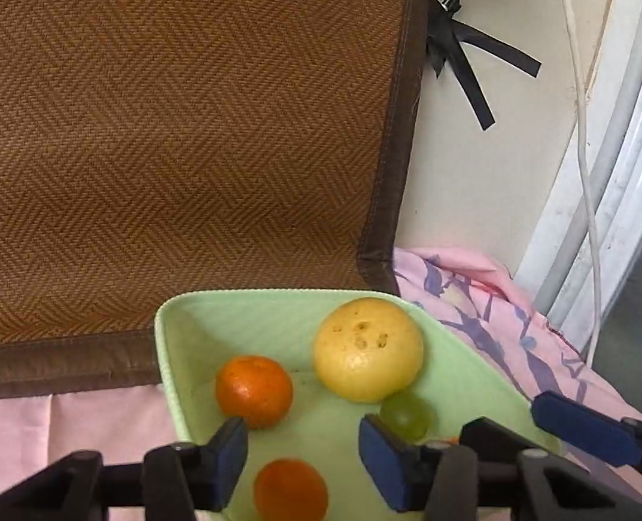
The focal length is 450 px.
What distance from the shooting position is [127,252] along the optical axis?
11.12 inches

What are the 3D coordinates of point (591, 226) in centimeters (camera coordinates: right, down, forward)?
(22.2, -3.5, 32.0)

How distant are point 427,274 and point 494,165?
148 millimetres

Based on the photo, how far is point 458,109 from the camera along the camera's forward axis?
383mm

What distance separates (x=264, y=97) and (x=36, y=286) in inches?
7.80

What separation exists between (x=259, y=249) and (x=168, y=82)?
0.140 metres

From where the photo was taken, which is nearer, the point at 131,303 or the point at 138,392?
the point at 138,392

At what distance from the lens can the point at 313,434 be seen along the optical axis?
22.6 centimetres

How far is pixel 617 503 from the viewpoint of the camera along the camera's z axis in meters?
0.062

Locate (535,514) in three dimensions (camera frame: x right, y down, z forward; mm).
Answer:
(39, 44, 63)

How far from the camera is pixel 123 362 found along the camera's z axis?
0.775ft

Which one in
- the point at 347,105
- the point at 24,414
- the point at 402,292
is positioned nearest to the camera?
the point at 24,414

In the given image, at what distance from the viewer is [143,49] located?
9.16 inches

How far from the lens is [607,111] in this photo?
0.427 meters

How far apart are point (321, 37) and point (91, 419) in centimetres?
27.3

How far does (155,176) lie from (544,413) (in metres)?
0.257

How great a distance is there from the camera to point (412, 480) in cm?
9.6

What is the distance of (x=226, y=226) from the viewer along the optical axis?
1.017 feet

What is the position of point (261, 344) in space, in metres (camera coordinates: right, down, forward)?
(-0.035, 0.049, 0.259)

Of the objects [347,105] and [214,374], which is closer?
[214,374]

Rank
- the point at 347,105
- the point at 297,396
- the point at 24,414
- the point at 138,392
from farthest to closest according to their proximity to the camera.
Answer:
the point at 347,105, the point at 297,396, the point at 138,392, the point at 24,414

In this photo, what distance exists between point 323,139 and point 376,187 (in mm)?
64
